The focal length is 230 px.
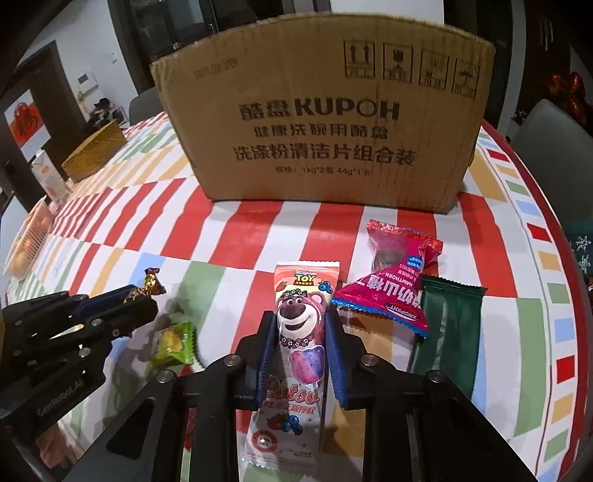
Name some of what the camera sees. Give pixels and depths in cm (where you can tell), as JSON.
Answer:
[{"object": "long pink bear-print lollipop packet", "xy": [297, 334], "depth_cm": 11.3}, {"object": "magenta hawthorn snack bag", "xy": [393, 278], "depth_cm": 11.5}, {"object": "dark green bar wrapper", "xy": [445, 334], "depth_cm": 11.1}, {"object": "green-yellow candy", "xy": [174, 343], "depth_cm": 12.8}, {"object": "white carton", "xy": [46, 174]}, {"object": "foil candy", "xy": [150, 284], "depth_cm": 13.1}]

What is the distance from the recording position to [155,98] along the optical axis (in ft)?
1.97

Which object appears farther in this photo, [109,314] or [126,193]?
[126,193]

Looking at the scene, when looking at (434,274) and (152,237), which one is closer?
(434,274)

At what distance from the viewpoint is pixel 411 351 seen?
0.389ft

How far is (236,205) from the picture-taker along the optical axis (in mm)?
210

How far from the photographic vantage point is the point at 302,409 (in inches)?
3.71

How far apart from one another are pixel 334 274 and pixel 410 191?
9.4 centimetres

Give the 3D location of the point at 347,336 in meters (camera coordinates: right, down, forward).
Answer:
(0.021, 0.036, 0.095)

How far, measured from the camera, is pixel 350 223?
0.18m

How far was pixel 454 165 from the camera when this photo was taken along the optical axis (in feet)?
0.42

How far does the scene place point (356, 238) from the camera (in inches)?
6.72

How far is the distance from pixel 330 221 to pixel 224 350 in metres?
0.13

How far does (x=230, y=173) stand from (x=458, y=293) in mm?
197

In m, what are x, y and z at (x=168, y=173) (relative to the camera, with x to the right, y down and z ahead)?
(-0.191, -0.120, 0.280)

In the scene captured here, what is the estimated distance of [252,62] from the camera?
0.10 metres

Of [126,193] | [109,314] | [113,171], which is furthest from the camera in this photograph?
[113,171]

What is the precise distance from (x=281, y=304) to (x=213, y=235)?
0.11m
